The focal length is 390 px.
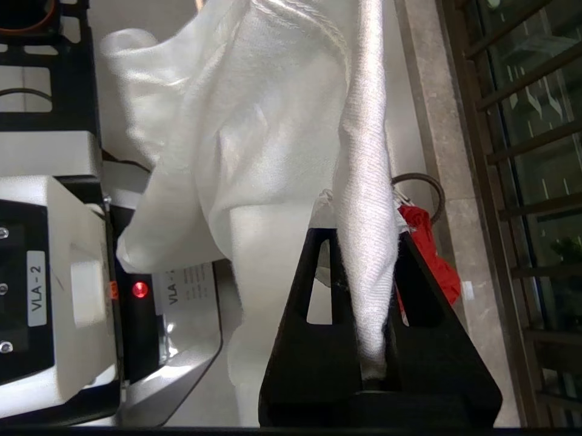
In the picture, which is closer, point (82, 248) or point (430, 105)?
point (82, 248)

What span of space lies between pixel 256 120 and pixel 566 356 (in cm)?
85.9

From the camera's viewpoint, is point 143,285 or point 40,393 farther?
point 143,285

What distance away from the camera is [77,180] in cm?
51.5

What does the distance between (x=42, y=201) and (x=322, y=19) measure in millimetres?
242

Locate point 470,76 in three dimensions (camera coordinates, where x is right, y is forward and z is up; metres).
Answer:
(0.434, 0.910, 0.342)

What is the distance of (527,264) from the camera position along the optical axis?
78.4 centimetres

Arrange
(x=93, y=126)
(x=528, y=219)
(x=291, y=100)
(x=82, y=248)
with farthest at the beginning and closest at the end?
(x=528, y=219) > (x=93, y=126) > (x=82, y=248) > (x=291, y=100)

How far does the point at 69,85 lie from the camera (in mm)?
555

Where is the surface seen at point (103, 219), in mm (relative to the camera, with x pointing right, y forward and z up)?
(-238, 521, -2)

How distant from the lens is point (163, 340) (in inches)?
23.11

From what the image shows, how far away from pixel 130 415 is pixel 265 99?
1.750 ft

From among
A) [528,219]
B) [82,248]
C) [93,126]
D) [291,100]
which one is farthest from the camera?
[528,219]

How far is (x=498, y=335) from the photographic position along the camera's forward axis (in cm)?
77.8

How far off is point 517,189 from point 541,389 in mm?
425

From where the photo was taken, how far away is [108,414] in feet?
1.34

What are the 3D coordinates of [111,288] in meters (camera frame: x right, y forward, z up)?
(-0.223, 0.506, -0.088)

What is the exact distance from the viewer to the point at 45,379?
0.805 ft

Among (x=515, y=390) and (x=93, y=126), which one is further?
(x=515, y=390)

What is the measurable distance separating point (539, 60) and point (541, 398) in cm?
69.2

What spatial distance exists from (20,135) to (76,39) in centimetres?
16.7

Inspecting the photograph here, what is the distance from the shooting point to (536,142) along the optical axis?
0.76m

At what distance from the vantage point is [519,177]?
2.694ft
